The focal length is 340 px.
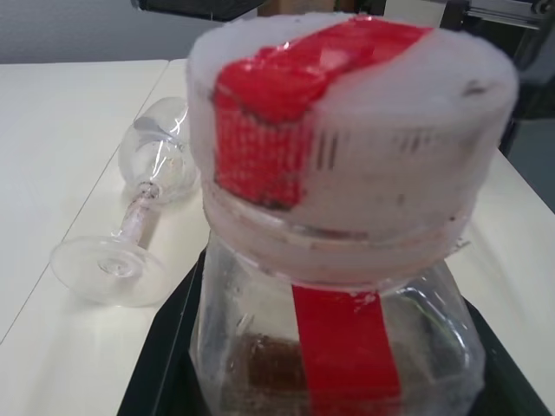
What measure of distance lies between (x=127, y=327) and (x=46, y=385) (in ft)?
0.165

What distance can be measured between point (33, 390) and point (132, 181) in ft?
0.497

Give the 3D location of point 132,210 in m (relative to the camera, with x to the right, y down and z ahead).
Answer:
(-0.104, 0.000, 0.245)

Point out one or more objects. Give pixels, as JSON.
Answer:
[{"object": "wine glass", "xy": [140, 229]}]

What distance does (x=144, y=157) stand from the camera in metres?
0.277

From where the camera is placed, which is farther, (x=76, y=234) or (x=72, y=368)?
(x=76, y=234)

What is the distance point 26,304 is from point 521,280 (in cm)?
34.8

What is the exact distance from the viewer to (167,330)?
6.6 cm

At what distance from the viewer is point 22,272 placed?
249 mm

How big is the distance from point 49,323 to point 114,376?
0.205 ft

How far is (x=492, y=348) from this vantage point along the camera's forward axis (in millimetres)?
66

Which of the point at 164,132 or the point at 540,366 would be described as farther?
the point at 164,132

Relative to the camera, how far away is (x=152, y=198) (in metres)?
0.263

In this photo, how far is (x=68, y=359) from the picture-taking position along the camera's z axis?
20.4cm

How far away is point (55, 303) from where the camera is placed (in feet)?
0.757

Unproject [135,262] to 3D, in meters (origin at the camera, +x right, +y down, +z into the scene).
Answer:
(-0.088, 0.032, 0.212)

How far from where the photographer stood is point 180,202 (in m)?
0.302

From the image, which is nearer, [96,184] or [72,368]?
[72,368]
